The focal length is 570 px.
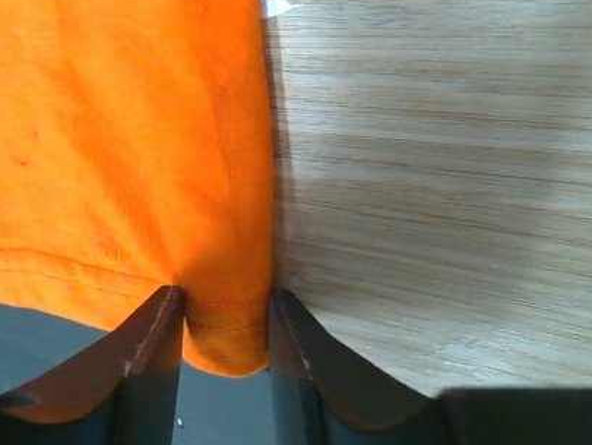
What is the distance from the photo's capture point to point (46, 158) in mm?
155

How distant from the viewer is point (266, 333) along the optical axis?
148 millimetres

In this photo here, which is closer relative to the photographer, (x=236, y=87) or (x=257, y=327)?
(x=236, y=87)

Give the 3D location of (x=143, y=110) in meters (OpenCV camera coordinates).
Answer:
(-0.036, -0.026, 0.133)

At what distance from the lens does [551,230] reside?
113 millimetres

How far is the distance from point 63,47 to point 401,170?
8.7 centimetres

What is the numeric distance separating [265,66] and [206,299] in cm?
5.9

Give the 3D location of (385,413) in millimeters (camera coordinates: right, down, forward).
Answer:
(6, 13, 40)

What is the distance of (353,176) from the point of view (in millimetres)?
126

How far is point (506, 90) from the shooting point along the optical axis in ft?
0.35

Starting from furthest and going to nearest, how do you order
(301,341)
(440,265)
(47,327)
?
1. (47,327)
2. (440,265)
3. (301,341)

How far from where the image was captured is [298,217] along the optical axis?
0.14 metres

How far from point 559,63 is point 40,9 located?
0.377 ft

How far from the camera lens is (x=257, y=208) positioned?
132 mm

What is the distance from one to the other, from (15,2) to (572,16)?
0.406ft

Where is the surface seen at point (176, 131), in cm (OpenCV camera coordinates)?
(-2.8, -2.1, 13.1)

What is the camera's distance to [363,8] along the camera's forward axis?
0.360 ft

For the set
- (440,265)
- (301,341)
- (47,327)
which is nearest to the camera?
(301,341)

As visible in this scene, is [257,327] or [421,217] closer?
[421,217]

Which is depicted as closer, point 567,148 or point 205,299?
point 567,148

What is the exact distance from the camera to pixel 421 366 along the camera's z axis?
0.14 meters
